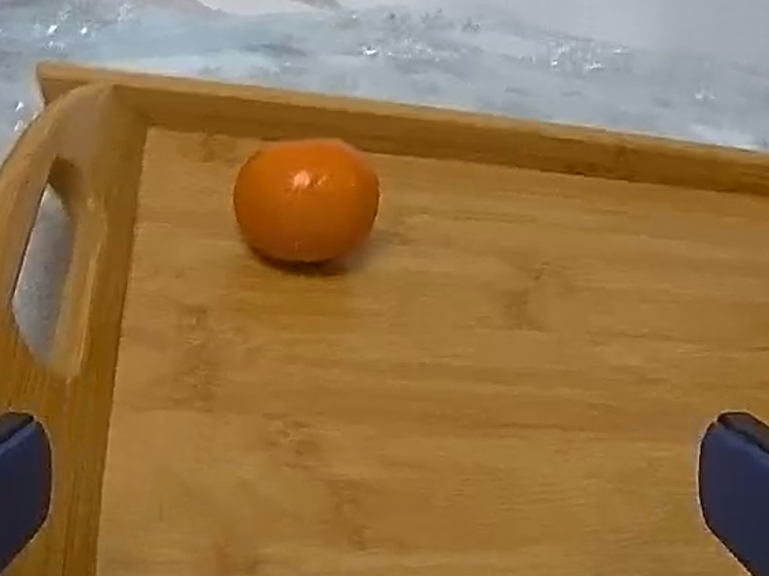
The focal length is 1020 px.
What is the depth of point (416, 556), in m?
0.207
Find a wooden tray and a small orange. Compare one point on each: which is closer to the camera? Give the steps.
Wooden tray: at (413, 468), depth ~ 23.2 cm
Small orange: at (307, 196), depth ~ 28.2 cm
Comparison: 23.2 < 28.2
Closer: wooden tray
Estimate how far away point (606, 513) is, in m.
0.229
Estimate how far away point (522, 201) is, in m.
0.367
